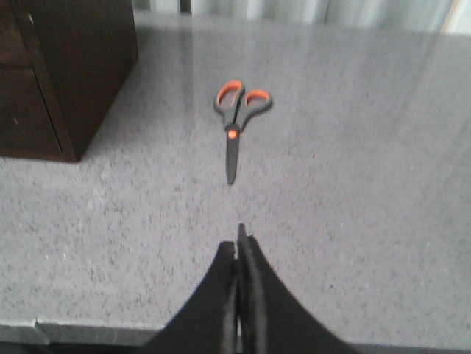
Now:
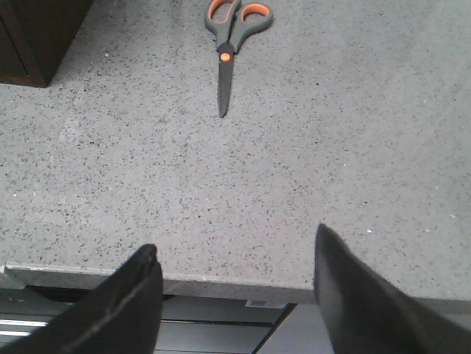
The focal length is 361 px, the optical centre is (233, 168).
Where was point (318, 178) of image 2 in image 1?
[318, 237]
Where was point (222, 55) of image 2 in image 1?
[229, 133]
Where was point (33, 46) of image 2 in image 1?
[71, 129]
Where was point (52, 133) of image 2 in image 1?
[81, 202]
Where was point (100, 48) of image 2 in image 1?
[124, 130]
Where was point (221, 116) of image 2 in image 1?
[229, 184]
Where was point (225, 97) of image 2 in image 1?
[232, 168]
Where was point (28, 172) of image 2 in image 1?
[59, 236]
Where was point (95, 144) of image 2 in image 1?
[118, 210]
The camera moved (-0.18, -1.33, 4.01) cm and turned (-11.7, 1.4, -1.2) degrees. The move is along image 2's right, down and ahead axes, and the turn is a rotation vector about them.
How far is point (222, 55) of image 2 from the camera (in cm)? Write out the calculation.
In image 1: (229, 133)
Lens distortion: small
With the camera's turn undone = (229, 133) rotated by (11.7, -1.4, 1.2) degrees = (221, 56)
Shift in x = 221 - 222 = -1 px, too small to triangulate
Estimated depth: about 38.7 cm
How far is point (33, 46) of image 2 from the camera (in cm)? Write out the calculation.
In image 1: (71, 129)
Lens distortion: small
With the camera's turn undone = (71, 129) rotated by (11.7, -1.4, 1.2) degrees = (54, 47)
Shift in x = 54 - 33 = 21 px
Pixels from centre = 54 - 233 = -179 px
Depth = (focal length * move right - pixels from centre * move ahead) / shift = (361 * (-0.18) - (-179) * 4.01) / 21 = (-64.98 - (-717.79)) / 21 = 652.81 / 21 = 31.1 cm
